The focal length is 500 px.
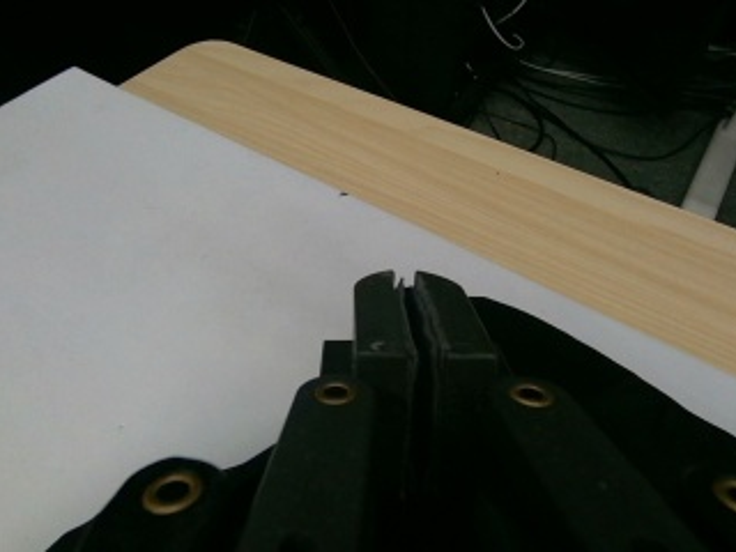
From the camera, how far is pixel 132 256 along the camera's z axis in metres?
0.20

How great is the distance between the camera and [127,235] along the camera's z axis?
8.33 inches

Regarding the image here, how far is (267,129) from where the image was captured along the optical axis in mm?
290

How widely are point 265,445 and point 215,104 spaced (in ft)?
0.75

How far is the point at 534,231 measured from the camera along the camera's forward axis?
23.7 cm

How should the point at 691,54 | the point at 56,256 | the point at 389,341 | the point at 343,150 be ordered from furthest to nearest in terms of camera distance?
the point at 691,54, the point at 343,150, the point at 56,256, the point at 389,341

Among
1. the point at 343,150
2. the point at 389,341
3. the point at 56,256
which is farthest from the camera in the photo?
the point at 343,150

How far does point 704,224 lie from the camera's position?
9.32 inches

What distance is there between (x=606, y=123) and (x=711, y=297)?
1.27 meters

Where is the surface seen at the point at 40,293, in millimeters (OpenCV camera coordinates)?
(-130, 7, 194)

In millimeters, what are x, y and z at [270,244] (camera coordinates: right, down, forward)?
(-41, -13, 207)

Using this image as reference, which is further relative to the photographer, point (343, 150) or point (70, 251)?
point (343, 150)

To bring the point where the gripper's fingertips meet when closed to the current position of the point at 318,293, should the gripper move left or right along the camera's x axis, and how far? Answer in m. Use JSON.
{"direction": "left", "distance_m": 0.025}

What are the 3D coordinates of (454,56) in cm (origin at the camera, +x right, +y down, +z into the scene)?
(19.7, -50.5, 115.0)

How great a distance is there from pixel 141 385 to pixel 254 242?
2.80 inches

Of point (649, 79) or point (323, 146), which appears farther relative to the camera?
point (649, 79)

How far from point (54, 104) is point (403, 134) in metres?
0.20

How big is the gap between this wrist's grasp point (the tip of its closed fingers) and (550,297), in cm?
9.7

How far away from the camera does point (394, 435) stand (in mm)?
78

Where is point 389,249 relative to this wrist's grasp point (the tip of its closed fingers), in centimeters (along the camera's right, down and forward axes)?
(0.3, -1.7, 9.1)

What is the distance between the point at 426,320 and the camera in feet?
0.29

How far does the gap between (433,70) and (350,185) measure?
1.03 metres

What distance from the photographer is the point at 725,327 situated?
0.667 feet

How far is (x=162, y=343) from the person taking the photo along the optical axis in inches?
7.05

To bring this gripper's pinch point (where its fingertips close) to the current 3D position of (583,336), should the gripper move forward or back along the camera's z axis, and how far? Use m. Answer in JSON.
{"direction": "forward", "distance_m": 0.064}

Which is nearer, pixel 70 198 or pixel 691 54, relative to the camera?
pixel 70 198

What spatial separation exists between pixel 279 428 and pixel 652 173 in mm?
1292
